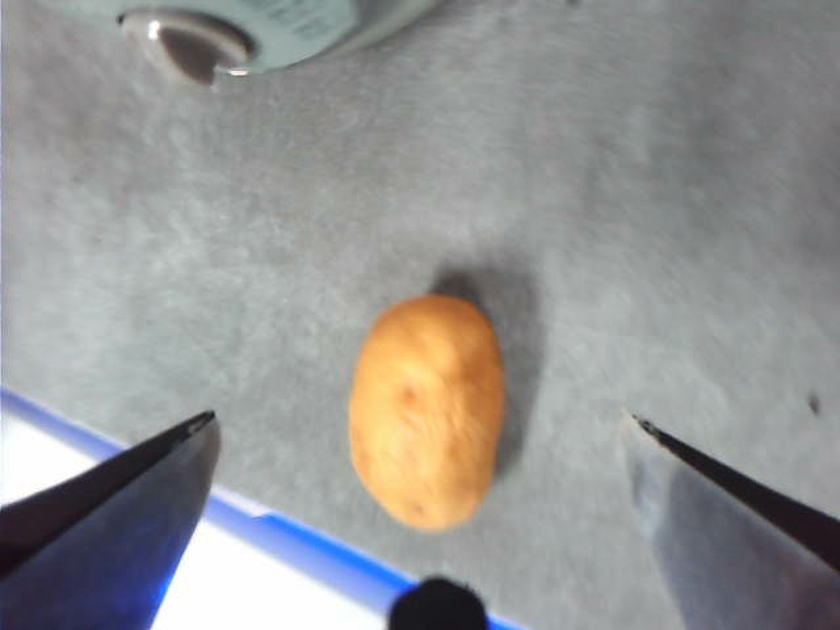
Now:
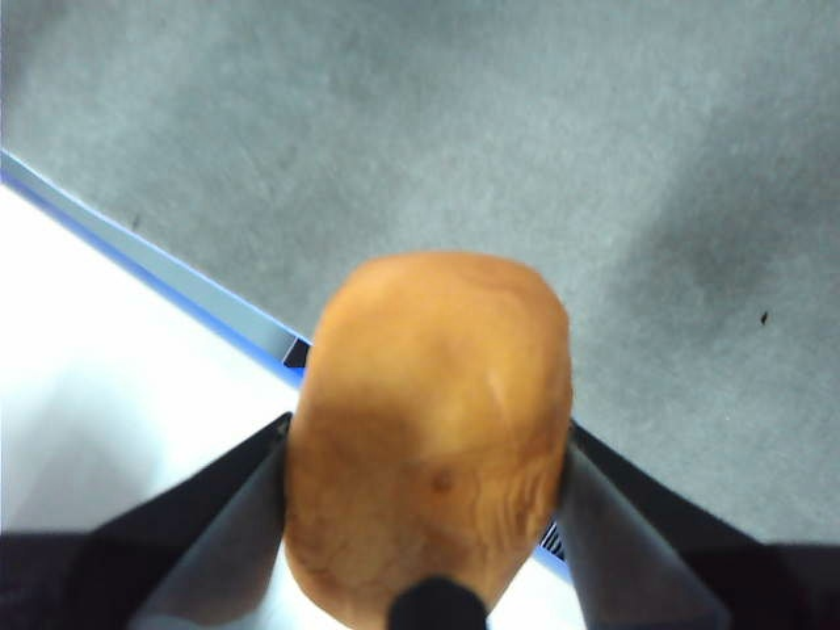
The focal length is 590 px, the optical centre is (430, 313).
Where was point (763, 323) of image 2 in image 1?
[816, 412]
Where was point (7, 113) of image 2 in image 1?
[12, 363]
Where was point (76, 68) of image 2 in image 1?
[48, 307]
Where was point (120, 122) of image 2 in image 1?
[94, 347]
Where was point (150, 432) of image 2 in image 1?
out of view
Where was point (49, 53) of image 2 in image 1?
[24, 298]
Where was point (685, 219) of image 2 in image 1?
[666, 301]
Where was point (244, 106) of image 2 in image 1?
[185, 302]
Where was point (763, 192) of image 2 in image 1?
[754, 241]
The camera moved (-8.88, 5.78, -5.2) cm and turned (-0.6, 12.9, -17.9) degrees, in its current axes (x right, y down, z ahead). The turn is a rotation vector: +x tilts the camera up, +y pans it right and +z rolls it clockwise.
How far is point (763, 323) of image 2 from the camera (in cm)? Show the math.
Match in image 1: (816, 412)
Lens distortion: small
Corrected for the turn = (816, 412) rotated by (0.6, -12.9, 17.9) degrees = (608, 479)
Disparity in y = 479 - 323 = 156 px
Pixels from centre = 479 - 313 = 166 px
Depth = (focal length * move down - pixels from centre * move ahead) / disparity = (590 * 5.78 - 166 * (-5.2)) / 156 = (3410.2 - (-863.2)) / 156 = 4273.4 / 156 = 27.4 cm
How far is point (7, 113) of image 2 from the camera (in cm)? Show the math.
Match in image 1: (12, 363)
Lens distortion: small
Corrected for the turn = (12, 363) rotated by (0.6, -12.9, 17.9) degrees = (-221, 183)
Disparity in x = -221 - 7 = -228 px
Pixels from centre = -221 - 430 = -651 px
Depth = (focal length * move right - pixels from centre * move ahead) / disparity = (590 * (-8.88) - (-651) * (-5.2)) / (-228) = (-5239.2 - 3385.2) / (-228) = -8624.4 / (-228) = 37.8 cm
